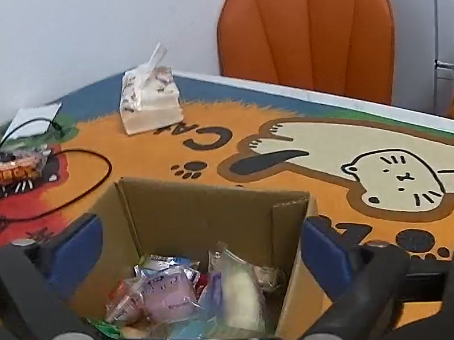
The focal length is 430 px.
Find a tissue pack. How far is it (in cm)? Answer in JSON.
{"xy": [147, 101], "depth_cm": 61.8}
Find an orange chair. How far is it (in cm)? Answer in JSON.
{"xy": [307, 24], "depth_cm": 111.6}
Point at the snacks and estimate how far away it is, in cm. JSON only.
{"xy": [187, 291], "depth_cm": 27.7}
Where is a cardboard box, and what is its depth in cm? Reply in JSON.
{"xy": [210, 212], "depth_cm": 30.3}
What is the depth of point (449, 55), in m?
0.99
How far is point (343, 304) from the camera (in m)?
0.07
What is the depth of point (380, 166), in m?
0.45
